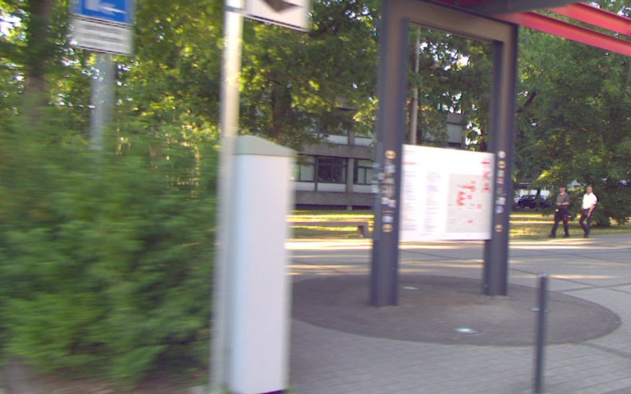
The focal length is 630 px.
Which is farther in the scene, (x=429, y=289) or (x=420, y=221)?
(x=429, y=289)

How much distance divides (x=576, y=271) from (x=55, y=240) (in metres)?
9.61

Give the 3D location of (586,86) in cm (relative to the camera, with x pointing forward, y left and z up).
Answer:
(2627, -1167, 458)

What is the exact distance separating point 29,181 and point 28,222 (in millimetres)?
350

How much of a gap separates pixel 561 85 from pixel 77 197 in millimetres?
25584

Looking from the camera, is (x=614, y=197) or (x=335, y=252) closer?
(x=335, y=252)

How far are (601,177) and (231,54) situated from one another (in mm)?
27311

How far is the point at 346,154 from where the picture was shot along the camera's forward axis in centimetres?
5046

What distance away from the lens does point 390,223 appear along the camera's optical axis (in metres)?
8.09

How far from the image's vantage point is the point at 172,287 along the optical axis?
5.38m

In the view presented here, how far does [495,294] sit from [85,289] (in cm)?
581

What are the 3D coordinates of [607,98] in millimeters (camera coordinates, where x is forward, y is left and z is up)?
(25134, -12068, 3944)

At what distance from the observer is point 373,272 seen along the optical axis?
26.1 feet

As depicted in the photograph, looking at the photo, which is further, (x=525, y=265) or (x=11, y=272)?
(x=525, y=265)

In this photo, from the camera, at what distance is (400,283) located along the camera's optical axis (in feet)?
31.3

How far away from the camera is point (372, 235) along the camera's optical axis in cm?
806

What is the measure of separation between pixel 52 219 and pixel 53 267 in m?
0.72

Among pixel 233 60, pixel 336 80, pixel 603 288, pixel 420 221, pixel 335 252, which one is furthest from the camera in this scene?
pixel 336 80

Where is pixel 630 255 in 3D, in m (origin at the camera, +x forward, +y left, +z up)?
(14.47, -7.57, -1.33)

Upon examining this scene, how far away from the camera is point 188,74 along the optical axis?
19146 millimetres

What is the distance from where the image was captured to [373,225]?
26.2ft

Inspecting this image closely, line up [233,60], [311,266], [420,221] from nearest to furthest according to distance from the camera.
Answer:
1. [233,60]
2. [420,221]
3. [311,266]

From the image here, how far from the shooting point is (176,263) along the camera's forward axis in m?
4.97
